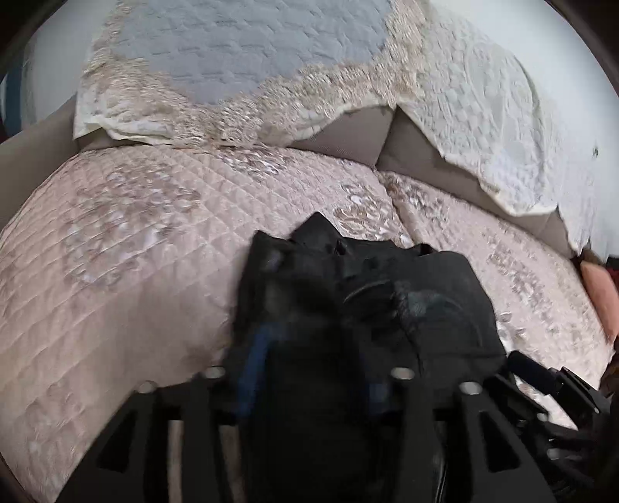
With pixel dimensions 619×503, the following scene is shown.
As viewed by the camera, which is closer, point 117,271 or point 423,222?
point 117,271

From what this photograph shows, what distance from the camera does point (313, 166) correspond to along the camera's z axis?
386mm

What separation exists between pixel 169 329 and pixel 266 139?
355 millimetres

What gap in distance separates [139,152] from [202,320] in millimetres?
368

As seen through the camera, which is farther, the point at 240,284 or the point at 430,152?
the point at 430,152

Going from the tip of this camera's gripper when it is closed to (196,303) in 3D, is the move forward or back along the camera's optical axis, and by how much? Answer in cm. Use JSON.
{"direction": "forward", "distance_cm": 3.1}

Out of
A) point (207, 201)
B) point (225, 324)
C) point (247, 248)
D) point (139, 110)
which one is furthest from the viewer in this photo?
point (139, 110)

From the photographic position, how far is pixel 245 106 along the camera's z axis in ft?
1.081

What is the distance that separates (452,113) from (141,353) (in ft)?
2.073

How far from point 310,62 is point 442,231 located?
0.374 metres

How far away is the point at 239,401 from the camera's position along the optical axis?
0.217 feet

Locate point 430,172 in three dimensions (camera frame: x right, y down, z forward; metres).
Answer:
(0.283, -0.212, 0.460)

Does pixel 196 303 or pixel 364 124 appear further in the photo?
pixel 364 124

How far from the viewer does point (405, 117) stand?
16.14 inches

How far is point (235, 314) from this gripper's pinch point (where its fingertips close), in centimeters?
6.0

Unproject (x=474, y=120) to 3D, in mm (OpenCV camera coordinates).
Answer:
(385, -332, 367)

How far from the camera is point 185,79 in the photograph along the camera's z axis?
286mm

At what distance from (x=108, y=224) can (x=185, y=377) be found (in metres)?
0.191

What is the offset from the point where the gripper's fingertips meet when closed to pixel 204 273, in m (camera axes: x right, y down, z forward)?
(-0.082, -0.028, 0.052)

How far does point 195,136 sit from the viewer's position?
340 millimetres

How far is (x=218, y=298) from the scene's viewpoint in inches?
6.67

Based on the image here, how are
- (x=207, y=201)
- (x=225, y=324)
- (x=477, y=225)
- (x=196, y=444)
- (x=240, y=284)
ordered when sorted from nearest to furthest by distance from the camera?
(x=196, y=444) < (x=225, y=324) < (x=240, y=284) < (x=207, y=201) < (x=477, y=225)

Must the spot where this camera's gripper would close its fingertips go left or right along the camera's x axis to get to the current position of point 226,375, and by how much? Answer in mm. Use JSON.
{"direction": "left", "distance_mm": 28}

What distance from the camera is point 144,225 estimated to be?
0.660 feet

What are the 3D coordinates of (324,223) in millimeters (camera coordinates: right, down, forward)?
(18, -41, 230)

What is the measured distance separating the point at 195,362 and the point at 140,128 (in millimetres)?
431

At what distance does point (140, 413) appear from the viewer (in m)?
0.051
